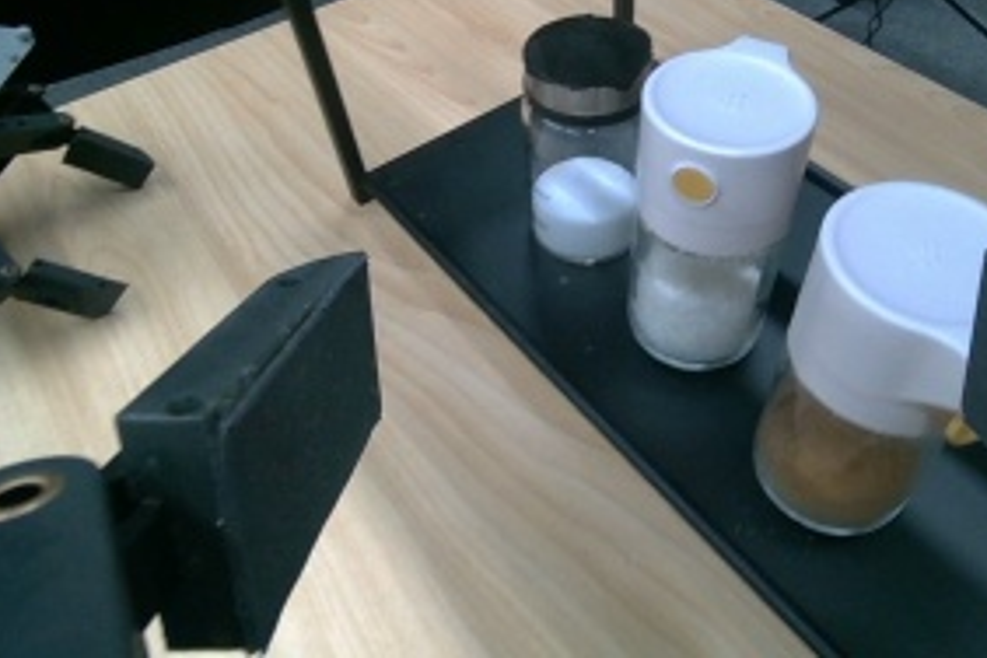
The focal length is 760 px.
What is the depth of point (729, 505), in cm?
29.3
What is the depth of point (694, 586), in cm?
28.6
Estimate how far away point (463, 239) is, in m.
0.39
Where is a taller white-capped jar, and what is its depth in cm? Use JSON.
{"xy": [729, 110], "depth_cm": 25.3}
